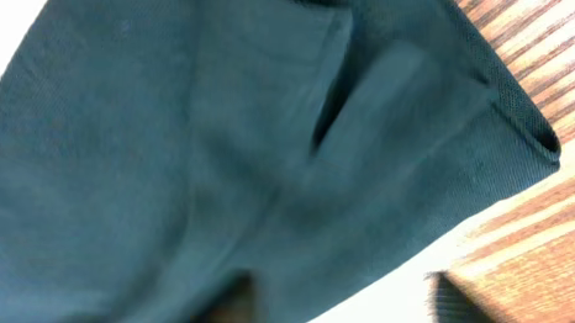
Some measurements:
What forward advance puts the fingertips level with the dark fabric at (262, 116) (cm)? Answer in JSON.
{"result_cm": 6.3}
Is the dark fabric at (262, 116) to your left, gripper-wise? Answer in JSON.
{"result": true}
